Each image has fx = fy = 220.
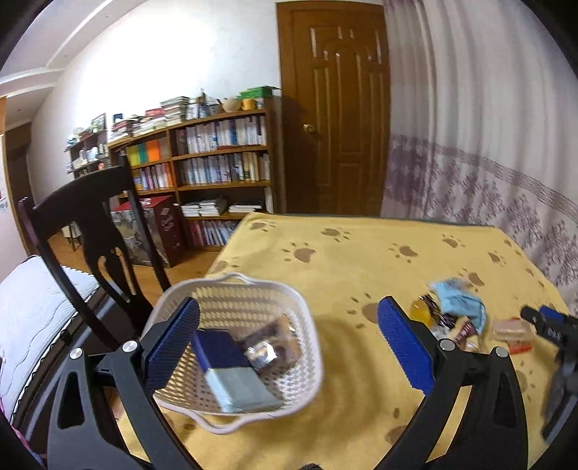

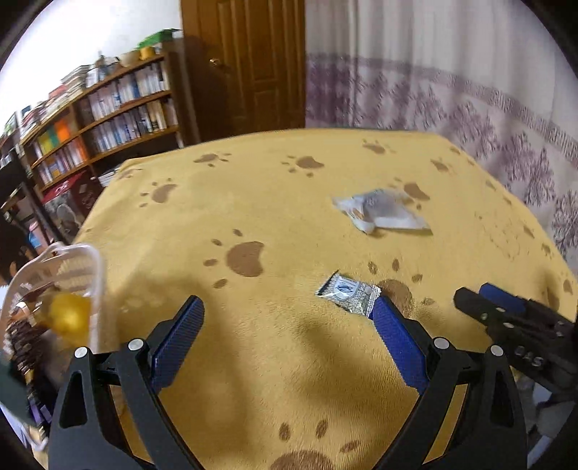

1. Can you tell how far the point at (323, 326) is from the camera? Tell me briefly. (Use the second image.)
Close to 162 millimetres.
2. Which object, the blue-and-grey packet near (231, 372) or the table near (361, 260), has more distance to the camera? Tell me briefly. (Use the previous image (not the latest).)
the table
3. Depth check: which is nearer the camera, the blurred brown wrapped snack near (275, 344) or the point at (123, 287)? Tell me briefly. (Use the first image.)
Should be the blurred brown wrapped snack near (275, 344).
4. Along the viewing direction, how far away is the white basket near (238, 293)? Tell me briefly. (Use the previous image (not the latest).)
Close to 264 millimetres.
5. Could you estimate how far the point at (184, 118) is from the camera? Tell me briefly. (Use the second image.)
Roughly 1216 millimetres.
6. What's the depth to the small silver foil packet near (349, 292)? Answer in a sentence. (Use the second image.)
Its depth is about 165 millimetres.
